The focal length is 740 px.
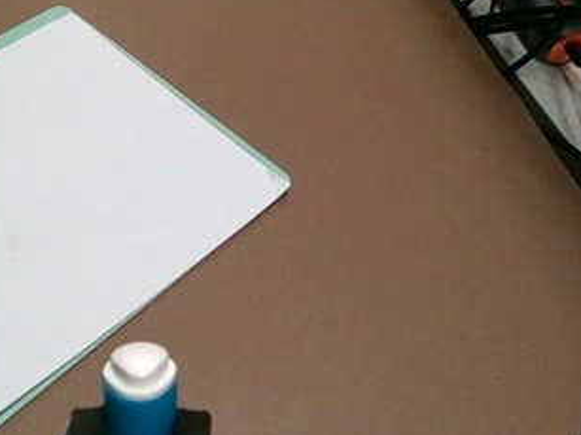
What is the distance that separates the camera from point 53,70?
1.520ft

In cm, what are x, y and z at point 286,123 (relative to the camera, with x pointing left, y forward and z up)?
(0.3, 46.9, 6.0)

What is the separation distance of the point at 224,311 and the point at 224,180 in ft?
0.28

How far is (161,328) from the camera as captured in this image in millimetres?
371

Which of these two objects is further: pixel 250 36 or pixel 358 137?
pixel 250 36

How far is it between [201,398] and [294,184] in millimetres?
145

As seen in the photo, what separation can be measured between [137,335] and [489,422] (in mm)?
177

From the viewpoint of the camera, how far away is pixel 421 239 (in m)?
0.43

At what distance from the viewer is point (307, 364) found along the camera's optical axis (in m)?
0.37

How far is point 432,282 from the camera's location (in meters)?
0.41

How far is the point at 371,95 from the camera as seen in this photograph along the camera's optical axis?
19.57 inches

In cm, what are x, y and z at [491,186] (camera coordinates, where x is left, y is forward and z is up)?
(-12.0, 46.4, 1.9)

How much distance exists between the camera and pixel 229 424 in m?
0.35

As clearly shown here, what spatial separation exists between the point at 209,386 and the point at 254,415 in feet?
0.08

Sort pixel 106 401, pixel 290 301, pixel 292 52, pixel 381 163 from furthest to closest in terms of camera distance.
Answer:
pixel 292 52, pixel 381 163, pixel 290 301, pixel 106 401

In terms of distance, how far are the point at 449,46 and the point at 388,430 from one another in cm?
29.4

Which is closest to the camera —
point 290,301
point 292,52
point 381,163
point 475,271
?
point 290,301

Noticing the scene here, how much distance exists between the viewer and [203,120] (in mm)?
457

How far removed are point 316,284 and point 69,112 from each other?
0.615 ft

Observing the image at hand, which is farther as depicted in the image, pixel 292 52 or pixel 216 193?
pixel 292 52

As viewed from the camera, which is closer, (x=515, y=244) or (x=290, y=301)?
(x=290, y=301)

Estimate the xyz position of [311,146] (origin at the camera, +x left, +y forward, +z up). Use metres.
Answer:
(-0.012, 0.460, 0.044)

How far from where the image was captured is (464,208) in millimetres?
450
